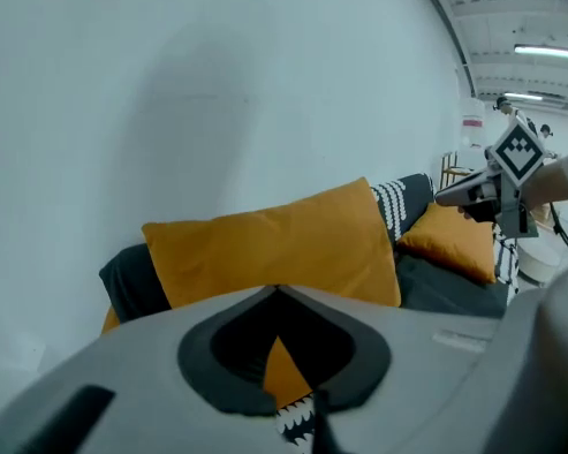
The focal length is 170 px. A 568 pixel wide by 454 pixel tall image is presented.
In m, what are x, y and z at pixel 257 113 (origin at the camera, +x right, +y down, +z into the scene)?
(-0.058, -0.258, 0.342)

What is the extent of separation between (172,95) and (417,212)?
108.0cm

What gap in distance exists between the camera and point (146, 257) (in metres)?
0.286

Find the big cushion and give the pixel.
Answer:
(267, 244)

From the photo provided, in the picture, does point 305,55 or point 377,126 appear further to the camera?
point 377,126

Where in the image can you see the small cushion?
(462,237)

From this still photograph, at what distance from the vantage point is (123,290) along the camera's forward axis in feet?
0.821

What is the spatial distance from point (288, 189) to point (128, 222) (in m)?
0.386

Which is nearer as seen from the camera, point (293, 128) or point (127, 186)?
point (127, 186)

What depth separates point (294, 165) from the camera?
1.446 feet

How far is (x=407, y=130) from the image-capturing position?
72.6 cm

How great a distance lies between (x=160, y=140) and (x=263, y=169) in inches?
9.25

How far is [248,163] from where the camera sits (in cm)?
37.4

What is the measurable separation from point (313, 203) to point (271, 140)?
197mm

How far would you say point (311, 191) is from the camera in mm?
501

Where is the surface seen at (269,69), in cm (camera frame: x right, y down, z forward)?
(-3.0, -36.9, 31.1)

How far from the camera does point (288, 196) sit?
18.19 inches

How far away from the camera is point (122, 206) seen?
0.265 meters

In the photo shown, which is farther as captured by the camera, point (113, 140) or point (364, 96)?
point (364, 96)
